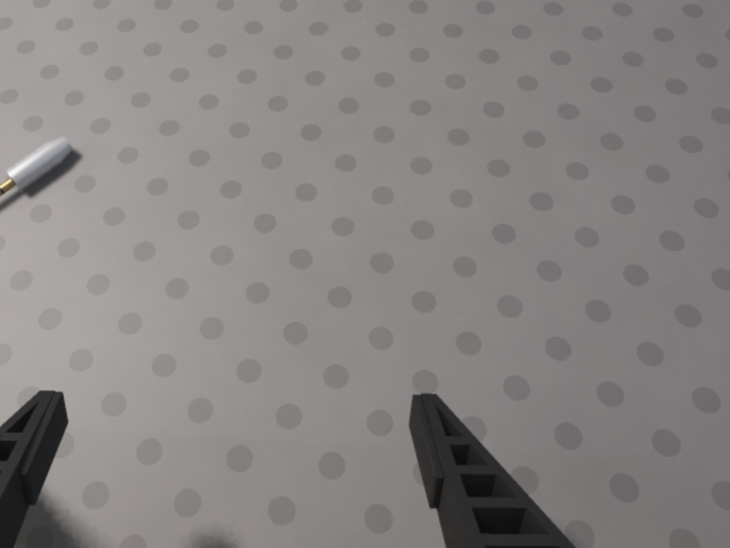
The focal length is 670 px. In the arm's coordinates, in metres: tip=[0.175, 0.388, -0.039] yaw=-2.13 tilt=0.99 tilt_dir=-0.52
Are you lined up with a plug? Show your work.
Plug: pixel (32, 168)
Spot straight below the gripper: (255, 455)
Error right in the image ≈ -0.088 m
Error up in the image ≈ 0.108 m
Image right, in the arm's axes = (cos(yaw), sin(yaw)) = (cos(-2.13), sin(-2.13)) = (-0.531, -0.848)
Image up, in the arm's axes = (-sin(yaw), cos(yaw)) = (0.848, -0.531)
Move = error right × image right + error up × image up = -0.088 × (-0.531, -0.848) + 0.108 × (0.848, -0.531) = (0.138, 0.017) m
Goal = tip + move = (0.175, 0.388) + (0.138, 0.017) = (0.313, 0.405) m
Length of the move = √(0.138² + 0.017²) = 0.139 m
Lined up (within 0.02 m)? 0.139 ≥ 0.02, so no
